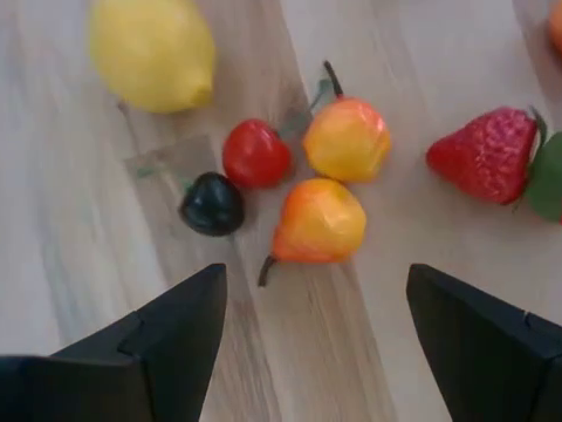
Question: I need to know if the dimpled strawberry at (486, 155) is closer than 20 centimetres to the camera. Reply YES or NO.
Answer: YES

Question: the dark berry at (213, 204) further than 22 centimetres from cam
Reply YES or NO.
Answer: NO

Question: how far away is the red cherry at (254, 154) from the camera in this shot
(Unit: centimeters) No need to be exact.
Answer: Around 14 centimetres.

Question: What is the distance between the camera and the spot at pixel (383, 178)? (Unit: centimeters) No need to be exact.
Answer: Maybe 15 centimetres.

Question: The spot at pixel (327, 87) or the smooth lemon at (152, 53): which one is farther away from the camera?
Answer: The spot at pixel (327, 87) is farther.

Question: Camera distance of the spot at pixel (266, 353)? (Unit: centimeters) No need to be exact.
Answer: 15 centimetres.

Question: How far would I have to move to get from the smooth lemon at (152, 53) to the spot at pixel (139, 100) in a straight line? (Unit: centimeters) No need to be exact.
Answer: 2 centimetres or so.

